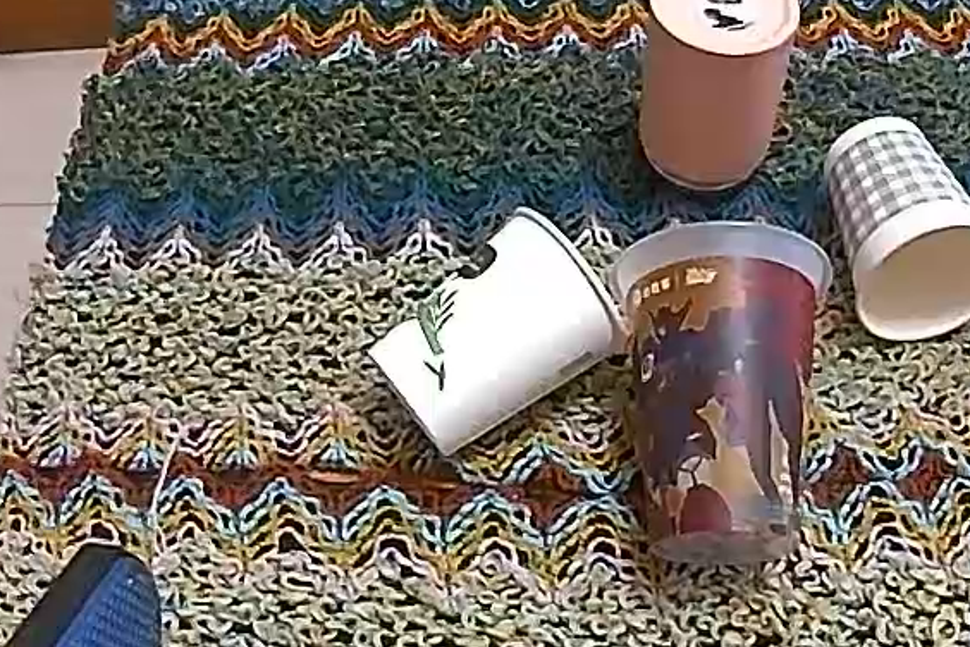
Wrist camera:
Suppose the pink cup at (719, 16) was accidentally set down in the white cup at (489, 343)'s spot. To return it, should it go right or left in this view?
right
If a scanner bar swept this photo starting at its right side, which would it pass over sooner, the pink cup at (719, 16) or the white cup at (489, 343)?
the pink cup
